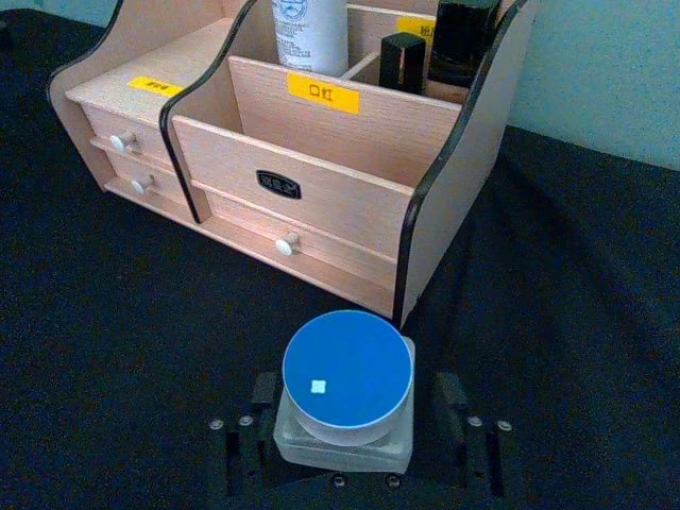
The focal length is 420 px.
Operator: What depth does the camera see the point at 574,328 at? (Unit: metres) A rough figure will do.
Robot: 0.24 metres
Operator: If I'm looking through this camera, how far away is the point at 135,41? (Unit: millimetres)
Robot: 326 millimetres
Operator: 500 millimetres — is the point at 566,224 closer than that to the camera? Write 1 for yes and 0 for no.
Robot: 1
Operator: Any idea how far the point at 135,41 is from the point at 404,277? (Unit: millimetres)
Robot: 288 millimetres
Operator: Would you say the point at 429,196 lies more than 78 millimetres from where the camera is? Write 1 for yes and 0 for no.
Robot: 1
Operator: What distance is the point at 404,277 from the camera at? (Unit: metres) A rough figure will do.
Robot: 0.21 metres
